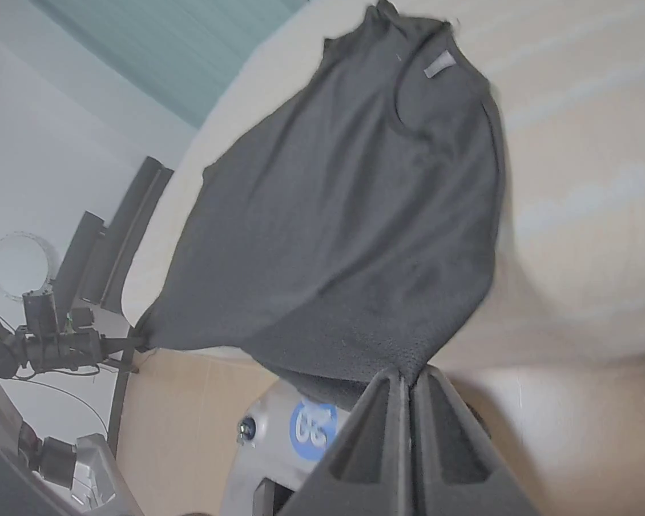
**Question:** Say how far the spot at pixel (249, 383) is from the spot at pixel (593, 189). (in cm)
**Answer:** 113.5

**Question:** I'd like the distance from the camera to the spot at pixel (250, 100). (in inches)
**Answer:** 29.7

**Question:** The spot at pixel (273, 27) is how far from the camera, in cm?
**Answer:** 156.4

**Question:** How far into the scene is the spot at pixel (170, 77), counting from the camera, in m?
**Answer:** 2.085

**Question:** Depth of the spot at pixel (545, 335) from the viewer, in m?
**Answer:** 0.159

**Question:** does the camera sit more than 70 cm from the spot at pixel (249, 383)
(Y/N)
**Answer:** Y.

